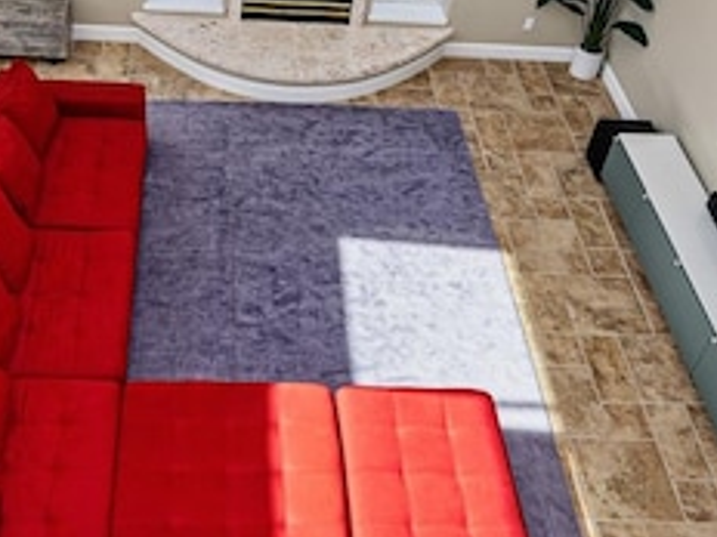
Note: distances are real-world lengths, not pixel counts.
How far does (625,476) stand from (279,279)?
207 centimetres

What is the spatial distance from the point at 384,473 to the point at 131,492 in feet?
3.67

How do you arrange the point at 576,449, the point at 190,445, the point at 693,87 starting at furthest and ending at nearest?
1. the point at 693,87
2. the point at 576,449
3. the point at 190,445

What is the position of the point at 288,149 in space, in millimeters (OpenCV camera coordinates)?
(-484, -813, 6738)

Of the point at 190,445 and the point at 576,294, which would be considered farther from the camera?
the point at 576,294

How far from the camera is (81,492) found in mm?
4318

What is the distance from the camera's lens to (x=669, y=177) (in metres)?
6.31

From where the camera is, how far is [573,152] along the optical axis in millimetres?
7127

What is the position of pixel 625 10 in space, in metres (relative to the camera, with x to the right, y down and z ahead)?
(1.90, -1.88, 7.38)

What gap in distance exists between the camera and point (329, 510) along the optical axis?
177 inches

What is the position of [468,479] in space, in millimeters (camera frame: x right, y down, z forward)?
(456, 911, 4709)

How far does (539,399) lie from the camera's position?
5613 mm

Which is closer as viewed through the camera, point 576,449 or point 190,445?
point 190,445

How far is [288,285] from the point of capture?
588cm

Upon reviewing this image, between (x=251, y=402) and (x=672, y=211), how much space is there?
2835 mm

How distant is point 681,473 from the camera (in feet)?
17.7

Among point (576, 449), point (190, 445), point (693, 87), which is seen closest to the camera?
point (190, 445)

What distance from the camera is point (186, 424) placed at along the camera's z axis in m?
4.64

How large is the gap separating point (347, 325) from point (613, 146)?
7.01 ft

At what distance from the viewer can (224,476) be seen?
4526 millimetres

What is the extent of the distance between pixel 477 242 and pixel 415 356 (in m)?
1.02

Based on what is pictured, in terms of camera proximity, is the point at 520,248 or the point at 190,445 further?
the point at 520,248

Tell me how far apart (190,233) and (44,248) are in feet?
3.44
